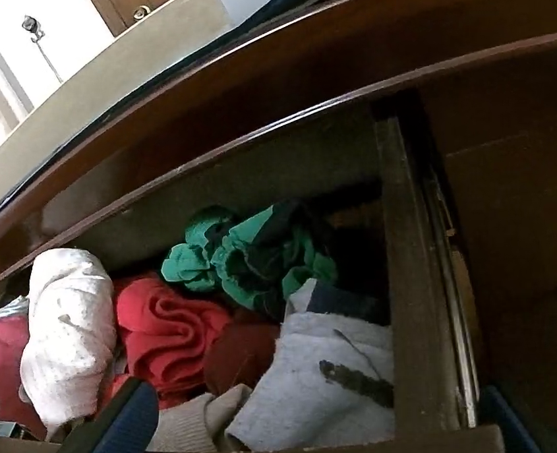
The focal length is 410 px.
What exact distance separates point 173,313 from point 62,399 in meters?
0.09

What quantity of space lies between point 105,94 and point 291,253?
150 mm

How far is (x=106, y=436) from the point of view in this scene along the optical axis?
0.08m

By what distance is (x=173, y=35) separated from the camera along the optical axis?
0.20 meters

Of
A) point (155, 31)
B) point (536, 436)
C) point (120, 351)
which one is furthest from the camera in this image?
point (120, 351)

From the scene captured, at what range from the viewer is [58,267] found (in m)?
0.27

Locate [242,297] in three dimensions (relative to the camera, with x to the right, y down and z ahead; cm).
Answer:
(-2.0, 3.9, 22.1)

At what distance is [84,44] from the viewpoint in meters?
1.35

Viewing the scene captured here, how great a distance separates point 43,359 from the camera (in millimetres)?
208

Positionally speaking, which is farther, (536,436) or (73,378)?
(73,378)

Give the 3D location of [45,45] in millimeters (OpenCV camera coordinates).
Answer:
(-929, -736, 1304)

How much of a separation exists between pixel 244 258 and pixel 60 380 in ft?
0.43

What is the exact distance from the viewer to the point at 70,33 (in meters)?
1.31

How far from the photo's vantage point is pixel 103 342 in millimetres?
237

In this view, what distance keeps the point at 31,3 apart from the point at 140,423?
1.74 m

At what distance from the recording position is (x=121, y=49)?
0.21m

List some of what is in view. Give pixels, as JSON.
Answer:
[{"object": "grey garment", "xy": [325, 377]}]
